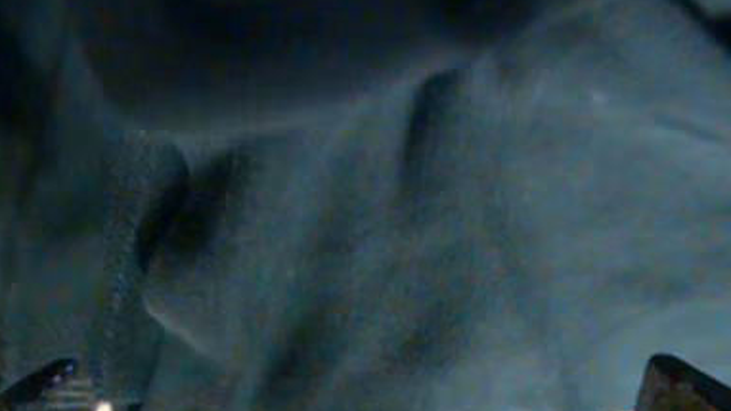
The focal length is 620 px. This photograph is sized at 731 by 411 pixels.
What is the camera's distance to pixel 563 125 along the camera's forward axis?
5.49 inches

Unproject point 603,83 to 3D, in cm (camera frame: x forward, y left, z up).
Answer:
(13.1, -5.0, 2.6)

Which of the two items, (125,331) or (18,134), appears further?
(125,331)

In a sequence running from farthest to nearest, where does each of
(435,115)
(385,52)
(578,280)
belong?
(578,280) → (435,115) → (385,52)

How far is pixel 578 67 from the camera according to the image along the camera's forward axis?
0.128 metres

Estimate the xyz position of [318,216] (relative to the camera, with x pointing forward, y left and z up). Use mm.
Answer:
(133, 10, -2)

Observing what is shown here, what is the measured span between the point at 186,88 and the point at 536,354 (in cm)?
11.6

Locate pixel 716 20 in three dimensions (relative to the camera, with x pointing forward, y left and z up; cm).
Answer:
(13.8, -7.9, 4.2)

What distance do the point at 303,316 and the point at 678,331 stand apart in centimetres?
10.9

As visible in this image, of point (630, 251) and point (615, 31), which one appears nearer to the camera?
point (615, 31)

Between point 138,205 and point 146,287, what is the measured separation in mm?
19

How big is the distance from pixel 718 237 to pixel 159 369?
148 millimetres

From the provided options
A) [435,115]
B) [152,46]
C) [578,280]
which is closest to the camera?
[152,46]

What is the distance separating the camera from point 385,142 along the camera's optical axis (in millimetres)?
129

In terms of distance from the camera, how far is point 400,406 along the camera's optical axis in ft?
0.517

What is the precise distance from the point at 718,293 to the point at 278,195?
127 mm

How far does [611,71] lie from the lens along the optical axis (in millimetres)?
129

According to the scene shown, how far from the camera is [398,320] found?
147 millimetres

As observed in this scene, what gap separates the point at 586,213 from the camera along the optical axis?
0.155 meters

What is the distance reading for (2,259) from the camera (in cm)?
12.6

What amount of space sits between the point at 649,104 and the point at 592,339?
0.226 ft

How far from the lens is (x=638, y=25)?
4.84 inches

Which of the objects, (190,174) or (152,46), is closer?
(152,46)
